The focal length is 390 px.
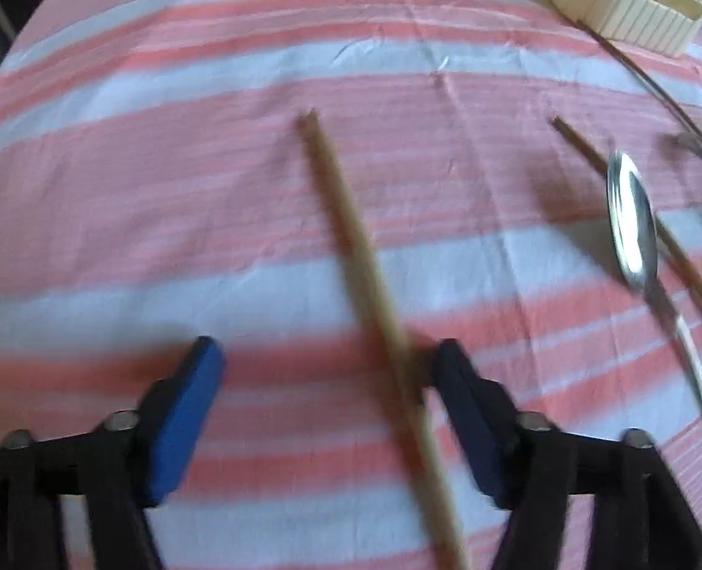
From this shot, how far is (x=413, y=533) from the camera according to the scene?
10.6 cm

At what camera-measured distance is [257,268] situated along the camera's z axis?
129 mm

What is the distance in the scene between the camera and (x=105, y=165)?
0.446ft

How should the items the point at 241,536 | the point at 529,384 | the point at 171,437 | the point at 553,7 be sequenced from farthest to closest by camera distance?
the point at 553,7 > the point at 529,384 > the point at 241,536 > the point at 171,437

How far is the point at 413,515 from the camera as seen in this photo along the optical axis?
108 millimetres

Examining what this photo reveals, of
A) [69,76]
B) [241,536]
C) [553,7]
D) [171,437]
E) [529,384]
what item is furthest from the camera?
[553,7]

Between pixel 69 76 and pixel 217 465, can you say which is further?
pixel 69 76

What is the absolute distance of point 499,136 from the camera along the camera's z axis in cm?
15.3

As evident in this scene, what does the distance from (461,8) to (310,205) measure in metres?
0.165

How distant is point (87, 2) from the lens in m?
0.174

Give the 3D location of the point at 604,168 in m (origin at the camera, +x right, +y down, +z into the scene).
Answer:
(0.125, -0.052, 0.152)

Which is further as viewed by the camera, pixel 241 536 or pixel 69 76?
pixel 69 76

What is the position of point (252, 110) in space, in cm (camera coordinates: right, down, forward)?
(-4.1, -7.3, 14.8)

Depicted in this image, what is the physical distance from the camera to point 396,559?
103 mm

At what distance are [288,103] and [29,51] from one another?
213 millimetres

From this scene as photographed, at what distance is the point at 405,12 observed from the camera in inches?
6.88

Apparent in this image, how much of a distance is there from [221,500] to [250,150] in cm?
12.9

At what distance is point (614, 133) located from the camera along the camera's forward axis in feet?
0.533

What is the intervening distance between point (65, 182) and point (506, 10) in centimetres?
27.0

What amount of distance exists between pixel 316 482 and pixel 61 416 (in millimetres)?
95

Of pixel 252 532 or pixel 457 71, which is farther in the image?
pixel 457 71

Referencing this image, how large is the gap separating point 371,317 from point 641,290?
0.405ft

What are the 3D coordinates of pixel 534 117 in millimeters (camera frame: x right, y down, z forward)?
(90, -78, 159)
